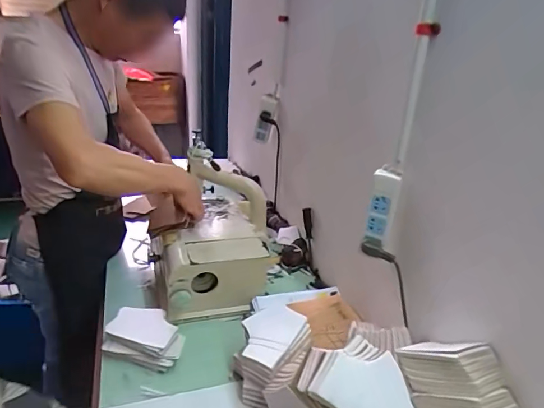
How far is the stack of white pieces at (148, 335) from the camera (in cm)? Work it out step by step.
Edge pixels: (106, 324), (182, 351)
Physical span ≈ 16.0 cm
Span in pixels = sqrt((182 - 106)^2 + (351 - 324)^2) = 81 px
Focal length ≈ 400 px
Distance from the camera = focal length * physical span / span in pixels = 400 * 16.0 / 81 = 79.0 cm
